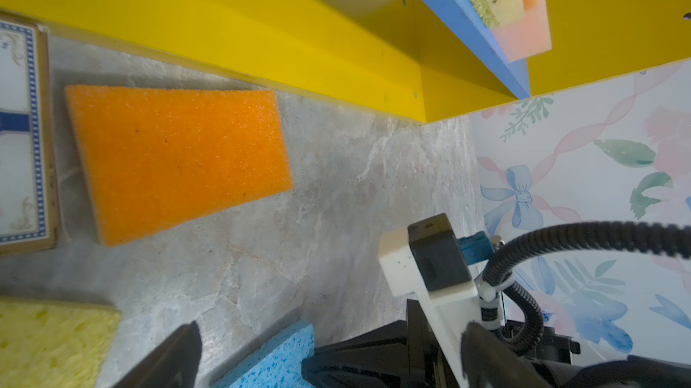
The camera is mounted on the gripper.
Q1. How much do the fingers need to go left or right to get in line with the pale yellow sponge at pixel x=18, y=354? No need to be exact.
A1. Left by 0.12 m

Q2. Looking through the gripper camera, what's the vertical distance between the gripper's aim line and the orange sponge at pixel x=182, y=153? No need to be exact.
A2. Up by 0.03 m

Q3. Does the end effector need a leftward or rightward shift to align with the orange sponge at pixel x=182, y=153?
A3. Left

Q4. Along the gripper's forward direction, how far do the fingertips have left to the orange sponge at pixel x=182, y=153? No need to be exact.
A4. Around 0.09 m

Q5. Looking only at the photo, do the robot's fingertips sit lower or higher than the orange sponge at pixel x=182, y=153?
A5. Lower

